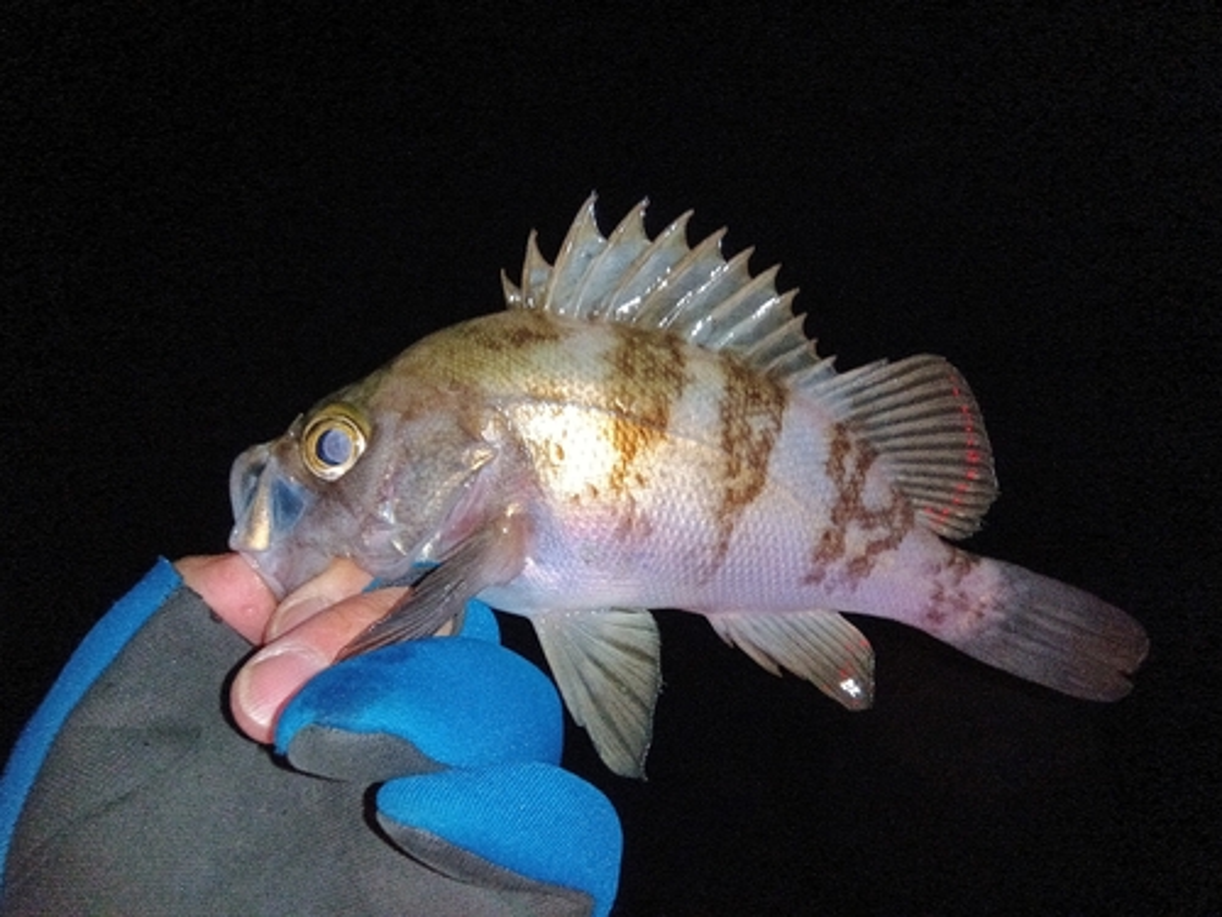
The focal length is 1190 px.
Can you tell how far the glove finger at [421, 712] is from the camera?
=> Around 23.0 centimetres
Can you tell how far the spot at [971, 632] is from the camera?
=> Around 29.1 centimetres
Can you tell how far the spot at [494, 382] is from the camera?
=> Around 26.0 centimetres
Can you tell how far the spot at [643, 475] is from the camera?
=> Around 26.1 centimetres
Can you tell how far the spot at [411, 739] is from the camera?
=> Around 22.7 centimetres
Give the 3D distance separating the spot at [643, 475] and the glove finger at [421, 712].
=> Around 7.0 centimetres
